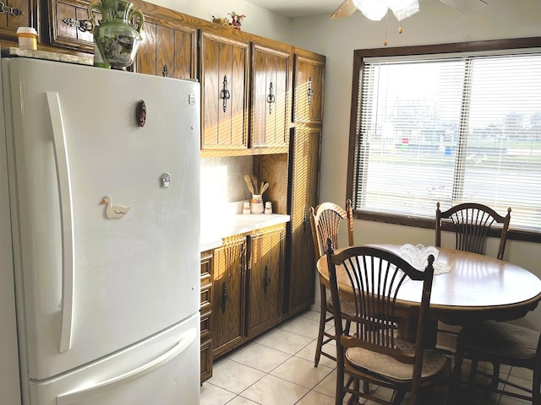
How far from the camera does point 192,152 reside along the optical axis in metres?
2.05

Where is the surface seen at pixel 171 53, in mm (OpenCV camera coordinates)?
(-528, -793, 2549)

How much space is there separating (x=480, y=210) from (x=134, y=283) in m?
2.56

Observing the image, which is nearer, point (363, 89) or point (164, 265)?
point (164, 265)

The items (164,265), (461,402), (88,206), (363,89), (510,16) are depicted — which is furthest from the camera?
(363,89)

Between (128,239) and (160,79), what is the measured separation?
2.04 feet

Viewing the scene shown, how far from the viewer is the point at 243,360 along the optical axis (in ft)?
10.6

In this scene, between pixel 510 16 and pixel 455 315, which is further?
pixel 510 16

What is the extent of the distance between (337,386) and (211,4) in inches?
102

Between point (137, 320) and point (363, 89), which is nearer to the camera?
point (137, 320)

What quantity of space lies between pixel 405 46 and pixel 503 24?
2.25 feet

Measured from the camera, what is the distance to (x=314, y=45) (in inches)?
162

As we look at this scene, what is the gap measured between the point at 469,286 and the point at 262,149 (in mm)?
1638

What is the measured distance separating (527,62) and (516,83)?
6.0 inches

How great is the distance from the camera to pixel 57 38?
2010mm

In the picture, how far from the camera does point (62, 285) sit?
61.2 inches

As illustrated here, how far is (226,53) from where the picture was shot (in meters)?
2.96

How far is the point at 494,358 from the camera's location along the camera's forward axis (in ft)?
7.99

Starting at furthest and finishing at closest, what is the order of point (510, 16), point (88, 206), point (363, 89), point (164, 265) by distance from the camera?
point (363, 89) > point (510, 16) > point (164, 265) > point (88, 206)

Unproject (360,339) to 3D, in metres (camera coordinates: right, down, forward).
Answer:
(0.43, 0.65, 2.28)

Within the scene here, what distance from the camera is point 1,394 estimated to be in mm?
1550

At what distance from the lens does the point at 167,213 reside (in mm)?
1955

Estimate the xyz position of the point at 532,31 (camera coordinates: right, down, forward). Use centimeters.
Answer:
(177, -115, 323)
